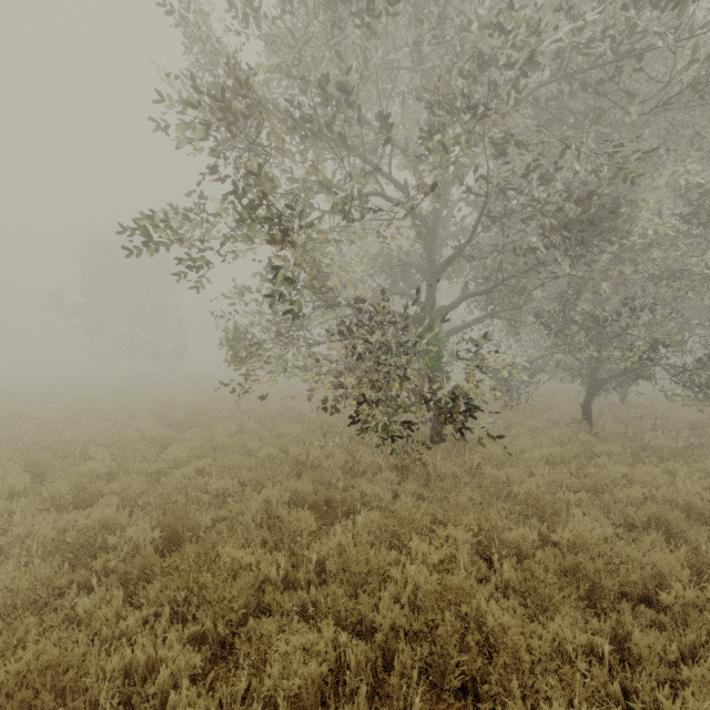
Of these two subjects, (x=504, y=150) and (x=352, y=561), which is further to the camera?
(x=504, y=150)

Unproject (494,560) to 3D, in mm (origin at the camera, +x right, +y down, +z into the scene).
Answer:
(1788, 2643, 4559)

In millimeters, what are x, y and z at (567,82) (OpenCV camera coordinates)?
(4180, -5358, 6984)

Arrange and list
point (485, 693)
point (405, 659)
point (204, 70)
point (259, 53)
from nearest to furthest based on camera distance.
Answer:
point (485, 693)
point (405, 659)
point (204, 70)
point (259, 53)

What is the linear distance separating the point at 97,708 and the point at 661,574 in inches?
235

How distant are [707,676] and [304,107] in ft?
32.8

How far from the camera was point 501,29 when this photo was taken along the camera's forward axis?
16.9 ft

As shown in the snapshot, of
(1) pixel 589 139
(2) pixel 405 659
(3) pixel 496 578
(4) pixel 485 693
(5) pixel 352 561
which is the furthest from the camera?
(1) pixel 589 139

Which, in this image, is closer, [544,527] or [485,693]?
[485,693]

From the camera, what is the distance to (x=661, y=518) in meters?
5.44

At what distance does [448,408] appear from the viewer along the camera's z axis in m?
6.46

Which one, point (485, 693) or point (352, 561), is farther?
point (352, 561)

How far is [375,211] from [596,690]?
597 centimetres

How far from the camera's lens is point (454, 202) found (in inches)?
426

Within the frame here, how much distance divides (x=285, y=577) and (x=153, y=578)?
148 centimetres

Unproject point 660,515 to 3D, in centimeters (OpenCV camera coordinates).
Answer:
(466, 244, 541)

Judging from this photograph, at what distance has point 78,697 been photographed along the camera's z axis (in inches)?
104

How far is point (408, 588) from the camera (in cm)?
381

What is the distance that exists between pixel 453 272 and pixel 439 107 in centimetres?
761

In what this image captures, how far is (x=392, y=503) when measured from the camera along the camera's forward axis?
605 centimetres

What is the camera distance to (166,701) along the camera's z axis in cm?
290

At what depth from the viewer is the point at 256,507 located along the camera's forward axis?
552 centimetres

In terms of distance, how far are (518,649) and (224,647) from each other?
2783 millimetres
